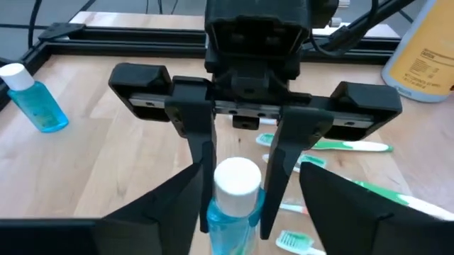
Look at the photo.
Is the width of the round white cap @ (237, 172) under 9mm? No
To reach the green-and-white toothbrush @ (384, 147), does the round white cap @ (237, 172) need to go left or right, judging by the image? right
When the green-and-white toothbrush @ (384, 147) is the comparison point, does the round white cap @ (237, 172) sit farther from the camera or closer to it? closer
